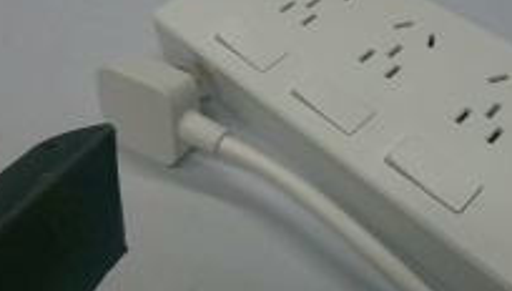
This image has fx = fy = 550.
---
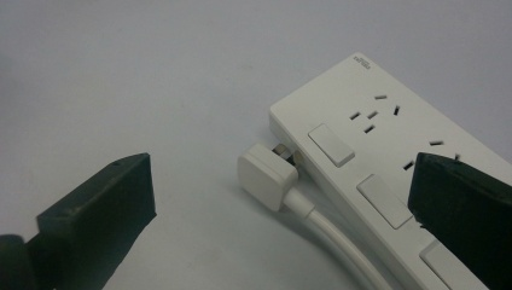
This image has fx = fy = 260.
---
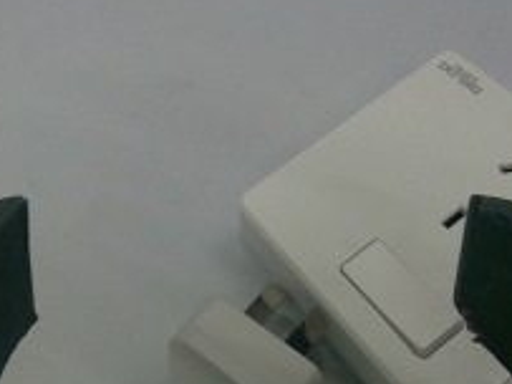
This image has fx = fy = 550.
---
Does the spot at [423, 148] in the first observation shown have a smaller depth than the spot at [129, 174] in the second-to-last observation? nope
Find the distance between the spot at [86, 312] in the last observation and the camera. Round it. 17 centimeters
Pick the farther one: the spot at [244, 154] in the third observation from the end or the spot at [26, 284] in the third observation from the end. the spot at [244, 154] in the third observation from the end
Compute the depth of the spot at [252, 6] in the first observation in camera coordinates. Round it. 23 centimeters
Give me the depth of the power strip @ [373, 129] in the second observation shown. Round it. 17 centimeters
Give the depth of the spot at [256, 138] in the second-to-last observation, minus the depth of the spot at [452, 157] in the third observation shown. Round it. 4 centimeters
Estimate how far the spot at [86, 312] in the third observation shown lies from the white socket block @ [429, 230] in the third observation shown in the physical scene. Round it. 10 centimeters
